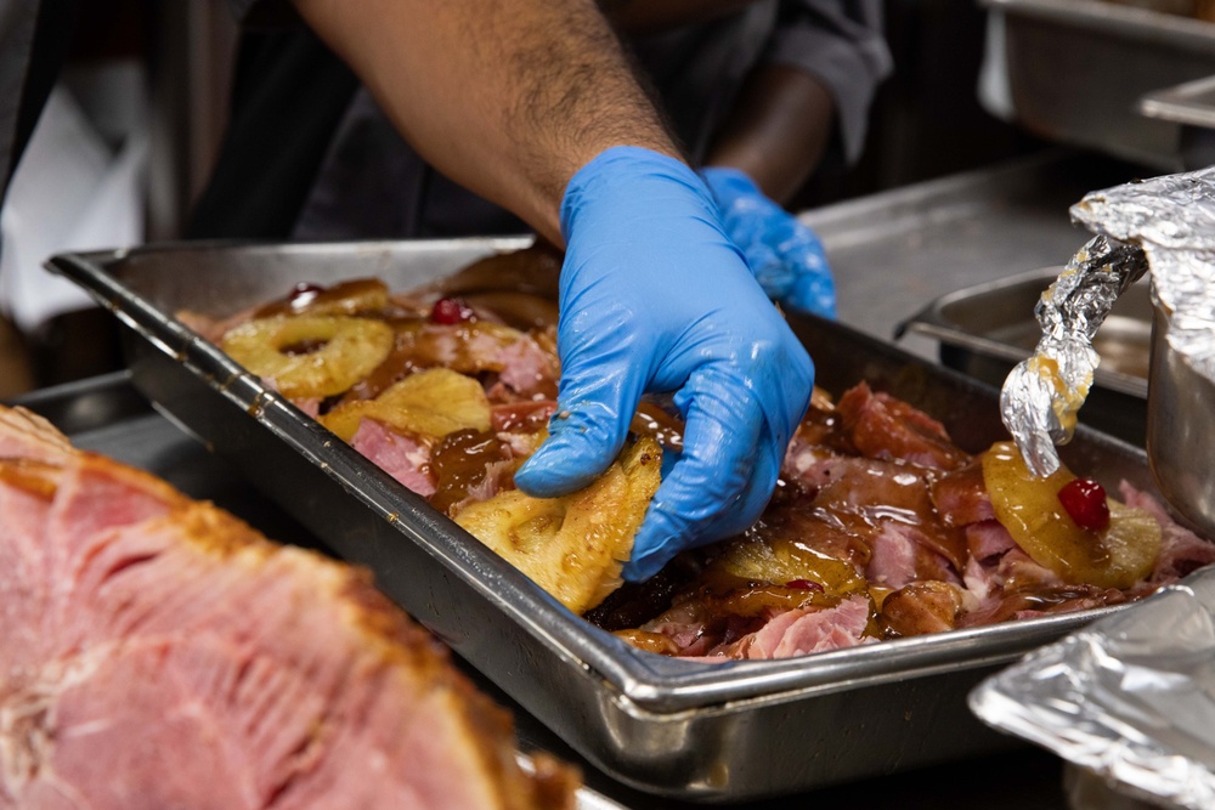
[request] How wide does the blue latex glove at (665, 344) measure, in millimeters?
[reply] Around 98 mm
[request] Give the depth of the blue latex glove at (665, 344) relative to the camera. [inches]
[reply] Around 32.6 in
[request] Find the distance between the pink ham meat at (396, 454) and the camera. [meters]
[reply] Around 0.904 m
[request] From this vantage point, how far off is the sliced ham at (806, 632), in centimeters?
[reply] Around 76.6 cm
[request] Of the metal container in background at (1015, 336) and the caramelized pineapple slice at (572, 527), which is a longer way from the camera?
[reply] The metal container in background
